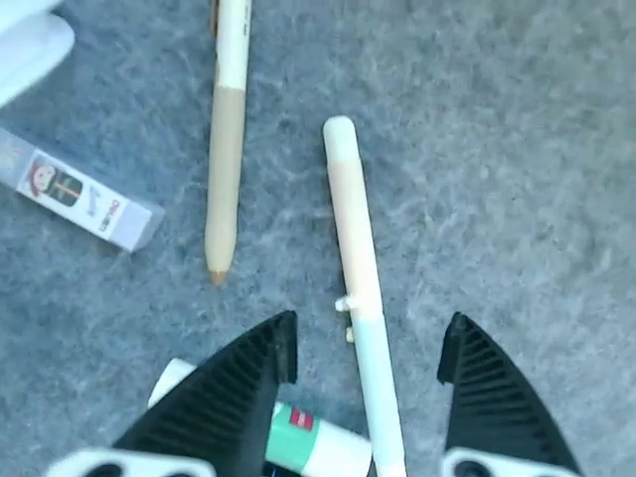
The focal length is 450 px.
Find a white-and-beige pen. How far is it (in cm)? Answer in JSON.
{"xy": [357, 279], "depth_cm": 16.1}
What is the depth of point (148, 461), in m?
0.073
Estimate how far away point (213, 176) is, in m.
0.158
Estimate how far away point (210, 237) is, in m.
0.159
